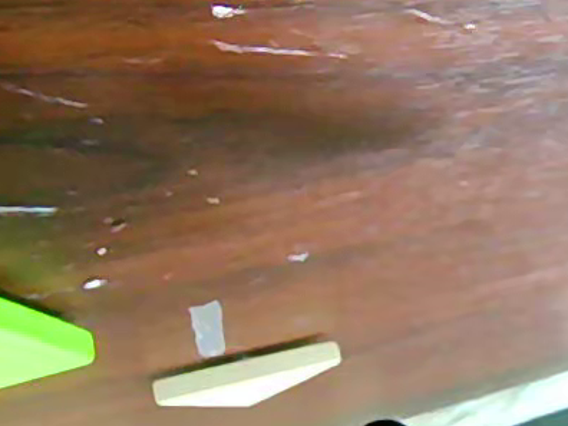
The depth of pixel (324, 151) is 16 cm.
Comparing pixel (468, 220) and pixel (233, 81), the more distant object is pixel (468, 220).
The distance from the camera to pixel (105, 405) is 31 cm.
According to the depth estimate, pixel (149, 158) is 15 cm from the camera.
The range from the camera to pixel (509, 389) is 64 cm.
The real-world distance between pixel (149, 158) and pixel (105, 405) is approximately 18 cm.
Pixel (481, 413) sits 63 cm from the camera.
